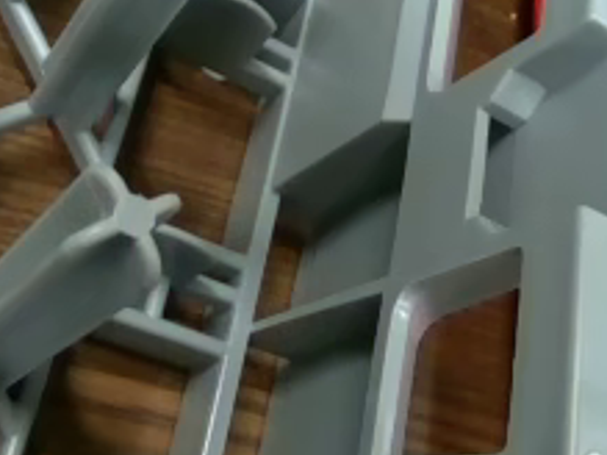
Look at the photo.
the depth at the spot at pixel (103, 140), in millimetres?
184
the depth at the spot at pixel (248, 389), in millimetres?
183
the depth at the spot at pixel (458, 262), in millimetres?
129
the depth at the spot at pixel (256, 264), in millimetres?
181
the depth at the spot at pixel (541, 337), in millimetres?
108
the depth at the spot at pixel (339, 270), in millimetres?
179
